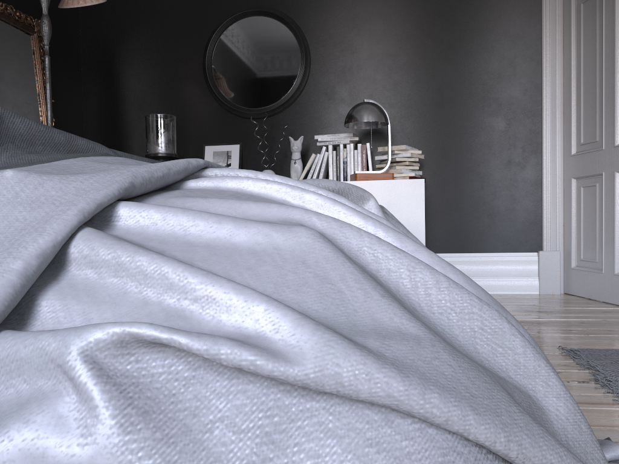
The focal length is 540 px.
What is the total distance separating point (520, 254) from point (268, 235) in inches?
157

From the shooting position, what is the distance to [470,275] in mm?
4291

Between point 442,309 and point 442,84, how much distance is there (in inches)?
155

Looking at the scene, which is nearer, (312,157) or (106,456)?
(106,456)

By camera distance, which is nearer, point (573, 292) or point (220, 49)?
point (573, 292)

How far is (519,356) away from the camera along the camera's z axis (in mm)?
723

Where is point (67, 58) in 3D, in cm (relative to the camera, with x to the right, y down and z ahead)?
(-205, -157, 455)

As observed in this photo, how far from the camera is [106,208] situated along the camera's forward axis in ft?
2.18

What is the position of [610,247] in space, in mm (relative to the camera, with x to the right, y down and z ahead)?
(2045, 32, 3637)

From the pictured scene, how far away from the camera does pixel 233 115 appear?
15.0ft

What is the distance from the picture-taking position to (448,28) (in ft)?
14.0

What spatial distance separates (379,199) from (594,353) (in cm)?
178

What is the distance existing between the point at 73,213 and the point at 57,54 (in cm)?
449

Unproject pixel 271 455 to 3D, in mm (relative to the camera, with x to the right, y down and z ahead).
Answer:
(-32, 181, 455)

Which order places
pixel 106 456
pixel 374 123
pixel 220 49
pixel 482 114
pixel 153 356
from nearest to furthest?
pixel 106 456, pixel 153 356, pixel 374 123, pixel 482 114, pixel 220 49

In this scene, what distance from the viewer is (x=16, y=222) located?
24.0 inches

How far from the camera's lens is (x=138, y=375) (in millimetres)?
453

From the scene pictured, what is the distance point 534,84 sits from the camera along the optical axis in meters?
4.17

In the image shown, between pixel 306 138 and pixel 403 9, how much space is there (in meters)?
1.28

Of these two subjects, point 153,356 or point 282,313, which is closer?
point 153,356

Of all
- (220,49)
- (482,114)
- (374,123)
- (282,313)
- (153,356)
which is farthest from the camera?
(220,49)

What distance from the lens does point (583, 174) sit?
3912 mm

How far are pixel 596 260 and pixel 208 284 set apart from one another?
12.9ft
